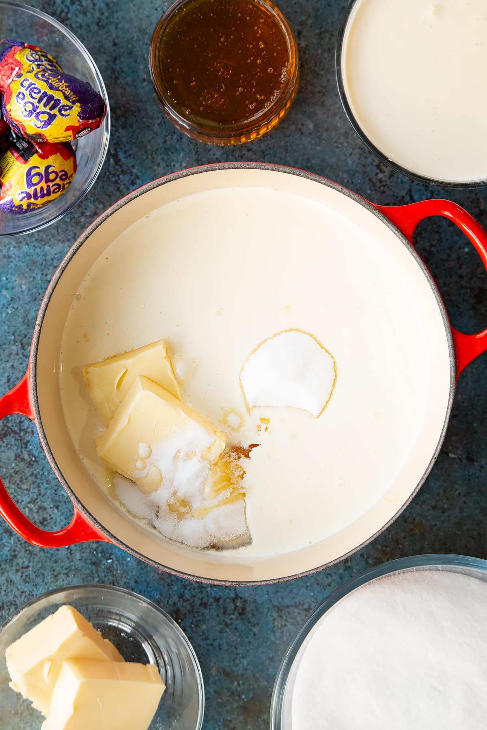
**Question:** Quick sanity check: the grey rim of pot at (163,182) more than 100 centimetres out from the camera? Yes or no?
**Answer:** No

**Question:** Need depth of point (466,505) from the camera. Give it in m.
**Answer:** 0.501 metres

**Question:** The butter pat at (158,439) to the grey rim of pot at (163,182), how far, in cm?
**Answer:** 15.0 centimetres

